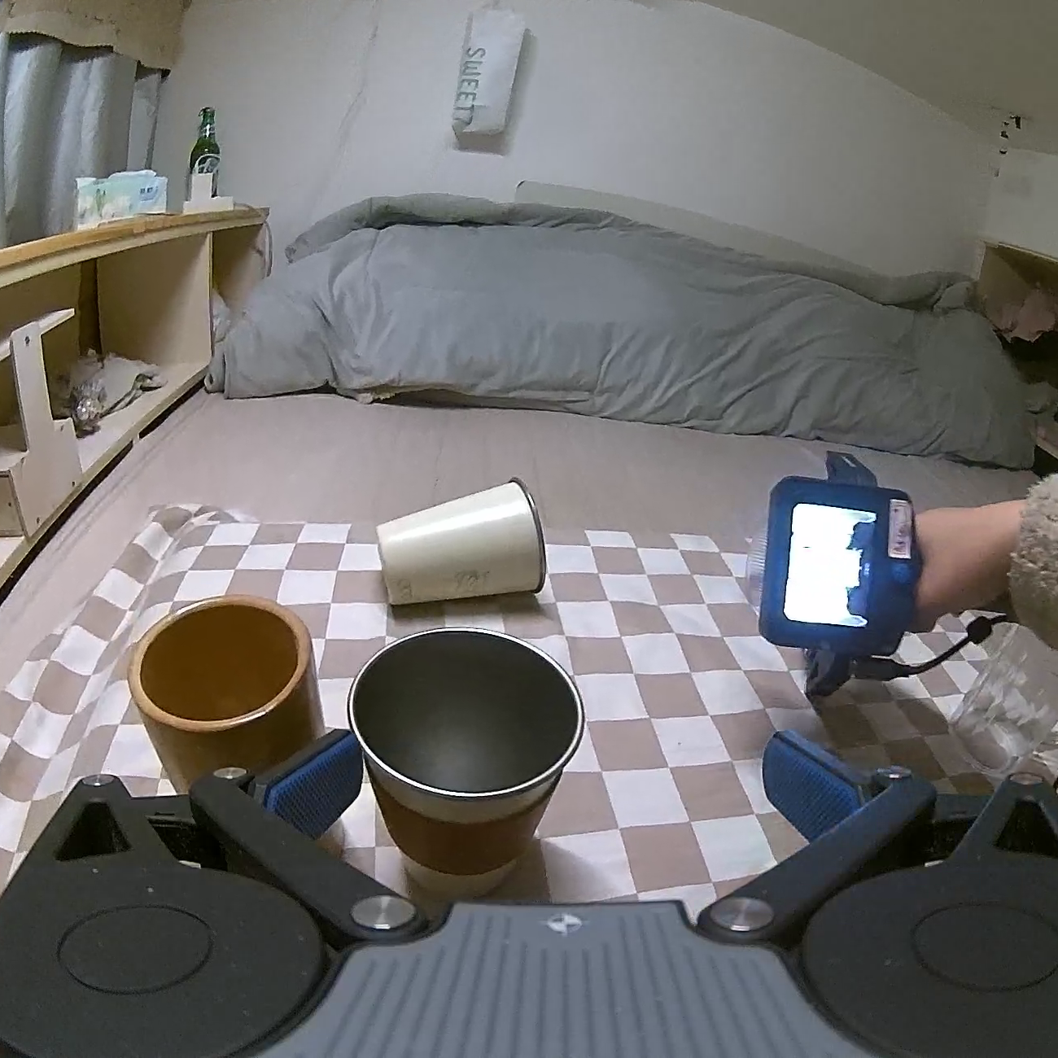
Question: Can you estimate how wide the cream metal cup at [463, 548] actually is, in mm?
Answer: approx. 68 mm

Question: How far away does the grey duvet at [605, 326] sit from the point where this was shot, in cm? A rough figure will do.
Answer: approx. 101 cm

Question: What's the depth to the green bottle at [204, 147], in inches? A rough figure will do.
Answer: approx. 34 in

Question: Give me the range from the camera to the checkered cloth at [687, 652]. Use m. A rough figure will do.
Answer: approx. 0.42 m

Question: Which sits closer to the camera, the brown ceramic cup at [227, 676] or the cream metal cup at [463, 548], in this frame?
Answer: the brown ceramic cup

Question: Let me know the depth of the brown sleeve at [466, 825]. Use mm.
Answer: approx. 196 mm

